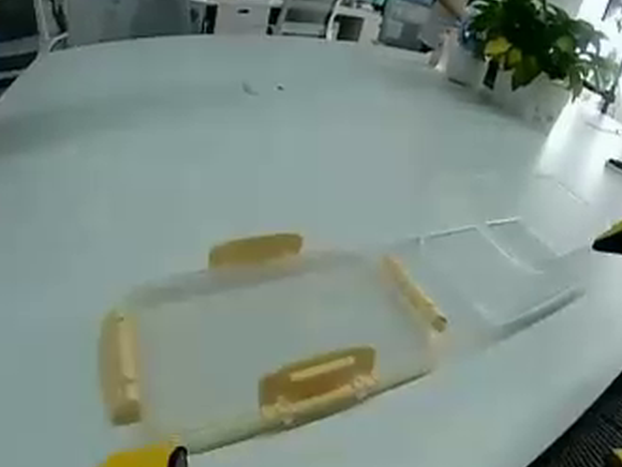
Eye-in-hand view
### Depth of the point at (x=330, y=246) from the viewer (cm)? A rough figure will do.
Looks like 30 centimeters.

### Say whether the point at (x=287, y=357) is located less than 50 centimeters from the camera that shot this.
yes

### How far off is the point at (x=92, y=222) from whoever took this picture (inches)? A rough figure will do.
Approximately 11 inches.

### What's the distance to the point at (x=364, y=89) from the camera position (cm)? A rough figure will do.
Estimated at 70 centimeters.

